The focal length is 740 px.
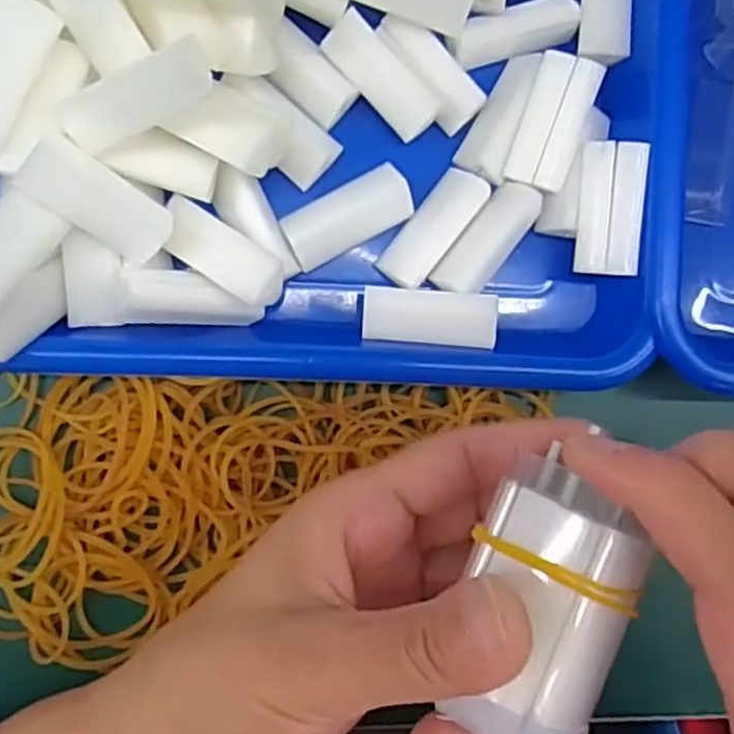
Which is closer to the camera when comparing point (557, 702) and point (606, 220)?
point (557, 702)

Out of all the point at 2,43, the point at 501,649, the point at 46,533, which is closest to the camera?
the point at 501,649

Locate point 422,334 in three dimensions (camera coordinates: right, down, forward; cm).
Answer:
(1.9, -1.1, 25.3)

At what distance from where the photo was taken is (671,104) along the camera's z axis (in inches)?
9.71

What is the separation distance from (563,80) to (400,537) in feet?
0.533

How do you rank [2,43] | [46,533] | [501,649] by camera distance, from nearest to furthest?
1. [501,649]
2. [2,43]
3. [46,533]

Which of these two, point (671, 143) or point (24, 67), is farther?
point (671, 143)

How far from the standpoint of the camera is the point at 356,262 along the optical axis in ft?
0.862

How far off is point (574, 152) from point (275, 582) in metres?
0.173

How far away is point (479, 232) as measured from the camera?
263 millimetres

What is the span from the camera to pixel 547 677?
16.3 cm

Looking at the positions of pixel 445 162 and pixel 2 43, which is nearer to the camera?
pixel 2 43

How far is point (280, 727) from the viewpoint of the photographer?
0.164 metres

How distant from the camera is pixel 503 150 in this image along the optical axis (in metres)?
0.259

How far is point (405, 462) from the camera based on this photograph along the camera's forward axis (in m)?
0.207

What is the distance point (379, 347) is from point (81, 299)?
0.325ft

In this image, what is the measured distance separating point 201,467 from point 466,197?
131mm

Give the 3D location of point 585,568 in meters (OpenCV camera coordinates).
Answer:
(0.047, 0.044, 0.163)

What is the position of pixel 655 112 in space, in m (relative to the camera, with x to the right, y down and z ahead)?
(0.097, -0.086, 0.249)

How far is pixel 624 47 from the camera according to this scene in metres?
0.260

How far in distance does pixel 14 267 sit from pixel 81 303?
27mm

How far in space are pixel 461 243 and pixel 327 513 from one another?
0.374 feet

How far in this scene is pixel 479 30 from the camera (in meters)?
0.267
